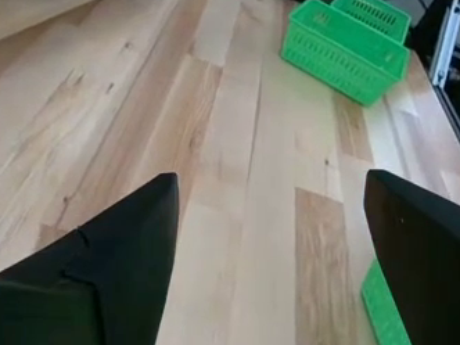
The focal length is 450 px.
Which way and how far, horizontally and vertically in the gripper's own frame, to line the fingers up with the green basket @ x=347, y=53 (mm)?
In the end effector's frame, pointing the fingers straight at the green basket @ x=347, y=53 calls for a shift of 126 millimeters to the right and 58 millimeters down.

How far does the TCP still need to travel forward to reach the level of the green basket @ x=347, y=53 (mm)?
The green basket @ x=347, y=53 lies ahead of the gripper tips, along the gripper axis, by 428 millimeters.

